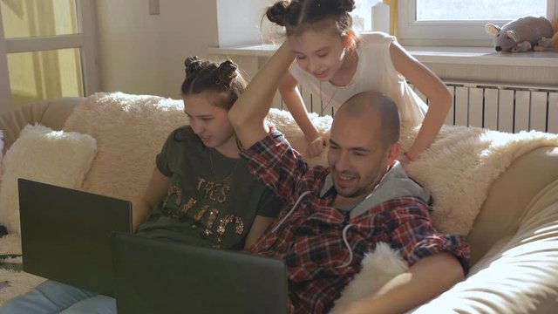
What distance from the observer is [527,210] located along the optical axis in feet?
5.35

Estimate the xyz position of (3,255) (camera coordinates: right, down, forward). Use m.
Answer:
(-0.90, 0.32, 2.22)

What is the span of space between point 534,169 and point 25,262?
1.27 metres

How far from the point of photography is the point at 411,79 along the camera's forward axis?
1891 mm

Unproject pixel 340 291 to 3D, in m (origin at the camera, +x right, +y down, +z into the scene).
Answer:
(0.14, 0.31, 1.58)

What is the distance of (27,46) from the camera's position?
335 centimetres

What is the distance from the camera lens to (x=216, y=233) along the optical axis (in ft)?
6.14

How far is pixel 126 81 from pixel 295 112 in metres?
1.80

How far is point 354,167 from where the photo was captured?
160cm

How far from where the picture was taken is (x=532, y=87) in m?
2.44

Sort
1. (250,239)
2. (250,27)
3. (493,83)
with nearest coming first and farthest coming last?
(250,239)
(493,83)
(250,27)

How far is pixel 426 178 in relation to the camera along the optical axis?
1.78 m

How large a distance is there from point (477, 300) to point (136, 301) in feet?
1.96

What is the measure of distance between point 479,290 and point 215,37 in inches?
86.7

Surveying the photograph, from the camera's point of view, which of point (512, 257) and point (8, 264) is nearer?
point (512, 257)

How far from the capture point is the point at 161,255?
1159mm

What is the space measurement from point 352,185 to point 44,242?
29.5 inches

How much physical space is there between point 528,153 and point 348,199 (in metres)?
0.47

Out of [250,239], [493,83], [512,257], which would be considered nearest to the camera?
[512,257]

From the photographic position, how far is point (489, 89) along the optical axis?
2.54m

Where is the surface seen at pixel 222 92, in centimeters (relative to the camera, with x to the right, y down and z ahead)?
(-16, -18, 191)

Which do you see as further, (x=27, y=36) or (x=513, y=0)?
(x=27, y=36)

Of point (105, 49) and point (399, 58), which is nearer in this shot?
point (399, 58)
